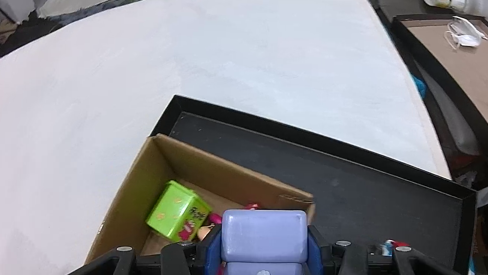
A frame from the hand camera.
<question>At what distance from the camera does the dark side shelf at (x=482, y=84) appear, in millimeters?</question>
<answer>437</answer>
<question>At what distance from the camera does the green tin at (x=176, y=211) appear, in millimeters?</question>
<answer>250</answer>
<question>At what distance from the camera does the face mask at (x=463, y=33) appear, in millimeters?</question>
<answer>488</answer>
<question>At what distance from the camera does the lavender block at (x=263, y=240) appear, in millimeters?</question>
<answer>119</answer>
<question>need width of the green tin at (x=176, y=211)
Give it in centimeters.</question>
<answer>4.9</answer>
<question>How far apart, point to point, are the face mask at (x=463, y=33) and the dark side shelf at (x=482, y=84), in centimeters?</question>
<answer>15.3</answer>
